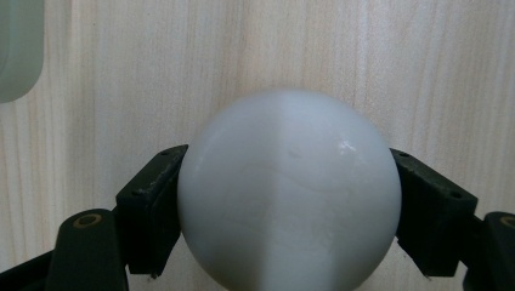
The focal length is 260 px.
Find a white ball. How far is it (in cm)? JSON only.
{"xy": [290, 184], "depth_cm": 6.6}
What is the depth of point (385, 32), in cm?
10.1
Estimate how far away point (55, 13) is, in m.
0.10
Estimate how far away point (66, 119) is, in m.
0.11
